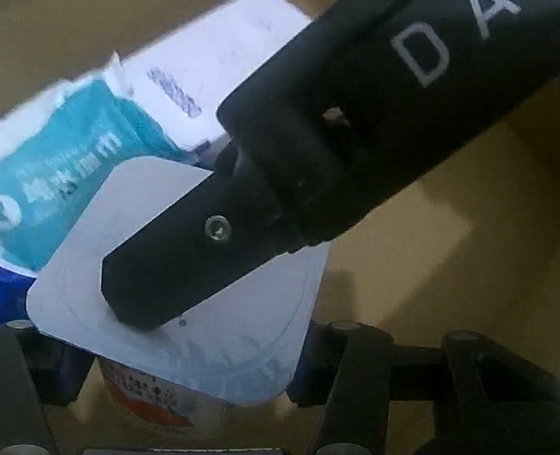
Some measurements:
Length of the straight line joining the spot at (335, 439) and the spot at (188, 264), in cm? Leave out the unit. 4.1
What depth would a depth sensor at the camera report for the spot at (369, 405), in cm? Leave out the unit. 8.3
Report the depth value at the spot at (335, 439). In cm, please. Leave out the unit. 7.4
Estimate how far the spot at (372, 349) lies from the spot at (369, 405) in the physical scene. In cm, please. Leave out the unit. 2.2
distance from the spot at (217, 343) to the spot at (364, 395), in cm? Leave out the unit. 4.0
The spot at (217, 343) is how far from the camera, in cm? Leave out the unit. 11.5
